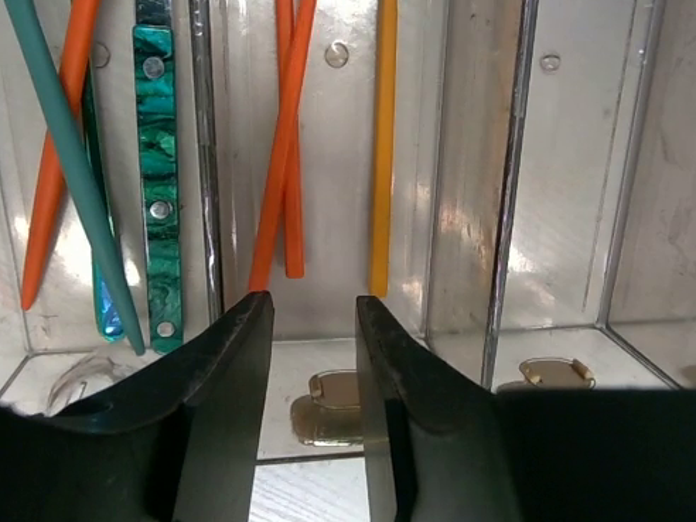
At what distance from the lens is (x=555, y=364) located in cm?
21.1

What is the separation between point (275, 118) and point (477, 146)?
0.074 meters

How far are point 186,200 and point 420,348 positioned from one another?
11.9 cm

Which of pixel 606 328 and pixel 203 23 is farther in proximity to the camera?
pixel 606 328

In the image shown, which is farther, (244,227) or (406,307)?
(406,307)

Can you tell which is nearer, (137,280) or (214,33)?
(214,33)

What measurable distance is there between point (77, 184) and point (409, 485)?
154 millimetres

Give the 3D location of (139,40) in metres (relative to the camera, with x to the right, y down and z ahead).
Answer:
(-0.063, -0.066, 0.161)

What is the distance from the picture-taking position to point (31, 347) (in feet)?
0.669

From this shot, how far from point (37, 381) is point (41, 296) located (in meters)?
0.030

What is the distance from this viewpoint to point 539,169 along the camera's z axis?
210 millimetres

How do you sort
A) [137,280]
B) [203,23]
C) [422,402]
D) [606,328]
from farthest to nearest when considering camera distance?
[606,328]
[137,280]
[203,23]
[422,402]

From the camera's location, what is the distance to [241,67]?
18.0 cm

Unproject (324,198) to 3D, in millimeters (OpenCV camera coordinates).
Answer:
(-9, -23, 201)

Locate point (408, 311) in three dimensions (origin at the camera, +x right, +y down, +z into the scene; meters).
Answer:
(0.024, 0.020, 0.223)

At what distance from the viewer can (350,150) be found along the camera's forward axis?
0.643 feet

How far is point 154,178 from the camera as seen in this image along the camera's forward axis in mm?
177

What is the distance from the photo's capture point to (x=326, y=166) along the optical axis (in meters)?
0.197

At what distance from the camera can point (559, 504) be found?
0.101ft

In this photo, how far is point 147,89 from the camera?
0.167 metres

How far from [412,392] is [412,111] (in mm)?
134

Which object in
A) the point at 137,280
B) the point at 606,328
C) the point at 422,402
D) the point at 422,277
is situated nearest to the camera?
the point at 422,402

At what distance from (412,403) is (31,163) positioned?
0.541ft
